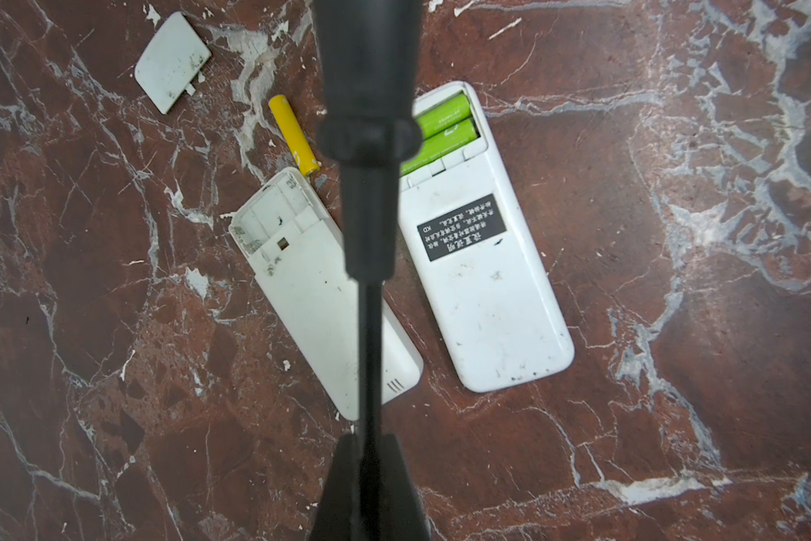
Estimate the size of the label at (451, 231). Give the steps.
True span ≈ 3.6 cm
Edges: (423, 243), (499, 212)
Apparent span = √((499 - 423)² + (243 - 212)²) = 82 px
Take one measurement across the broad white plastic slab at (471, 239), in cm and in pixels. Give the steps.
True span ≈ 5.3 cm
Edges: (413, 262), (524, 219)
Apparent span = √((524 - 413)² + (262 - 219)²) = 119 px
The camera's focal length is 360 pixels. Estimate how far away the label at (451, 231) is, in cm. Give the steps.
Depth = focal length × true span / apparent span = 360 × 3.6 / 82 = 15.8 cm
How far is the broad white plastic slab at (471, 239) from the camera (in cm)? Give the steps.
Depth = focal length × true span / apparent span = 360 × 5.3 / 119 = 16.0 cm
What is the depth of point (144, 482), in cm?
27.3
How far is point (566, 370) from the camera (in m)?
0.18
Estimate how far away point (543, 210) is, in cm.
17.4
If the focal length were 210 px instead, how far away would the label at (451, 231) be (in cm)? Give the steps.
Depth = focal length × true span / apparent span = 210 × 3.6 / 82 = 9.2 cm
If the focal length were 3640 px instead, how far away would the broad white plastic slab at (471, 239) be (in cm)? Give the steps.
Depth = focal length × true span / apparent span = 3640 × 5.3 / 119 = 162.1 cm
